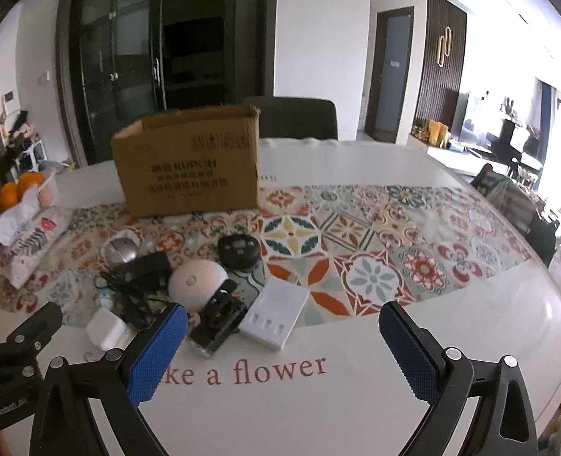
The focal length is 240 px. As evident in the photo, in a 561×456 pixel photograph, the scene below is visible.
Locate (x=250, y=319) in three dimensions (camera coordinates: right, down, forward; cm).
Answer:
(-3.0, 9.1, 22.0)

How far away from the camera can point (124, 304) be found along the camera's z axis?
0.23 metres

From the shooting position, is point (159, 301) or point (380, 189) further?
point (380, 189)

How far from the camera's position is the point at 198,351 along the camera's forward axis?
19.1cm

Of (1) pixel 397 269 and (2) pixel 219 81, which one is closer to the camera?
(1) pixel 397 269

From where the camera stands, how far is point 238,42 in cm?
120.4

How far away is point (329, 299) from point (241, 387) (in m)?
0.14

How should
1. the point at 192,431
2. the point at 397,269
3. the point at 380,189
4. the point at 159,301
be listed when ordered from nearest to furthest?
1. the point at 192,431
2. the point at 159,301
3. the point at 397,269
4. the point at 380,189

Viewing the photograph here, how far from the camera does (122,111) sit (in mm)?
1253

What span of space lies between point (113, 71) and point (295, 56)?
1.23 m

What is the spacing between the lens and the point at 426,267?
0.974 ft

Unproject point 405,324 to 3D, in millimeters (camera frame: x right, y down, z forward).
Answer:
(53, 41, 84)

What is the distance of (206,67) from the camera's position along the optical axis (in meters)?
2.53

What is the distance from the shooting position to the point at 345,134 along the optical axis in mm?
1540

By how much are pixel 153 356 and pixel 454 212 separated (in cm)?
56.3

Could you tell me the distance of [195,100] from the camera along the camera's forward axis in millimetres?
2793

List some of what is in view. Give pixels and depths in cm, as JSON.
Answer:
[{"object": "silver mouse", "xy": [121, 253], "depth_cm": 26.7}, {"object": "white flat charger", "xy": [275, 312], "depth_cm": 22.8}, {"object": "open cardboard box", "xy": [187, 164], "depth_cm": 31.6}, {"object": "white table", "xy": [317, 414], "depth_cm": 15.9}, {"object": "black round gadget", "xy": [239, 249], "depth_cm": 28.3}, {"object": "white charger cube", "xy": [106, 329], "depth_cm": 17.8}]

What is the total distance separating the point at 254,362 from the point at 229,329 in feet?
0.13
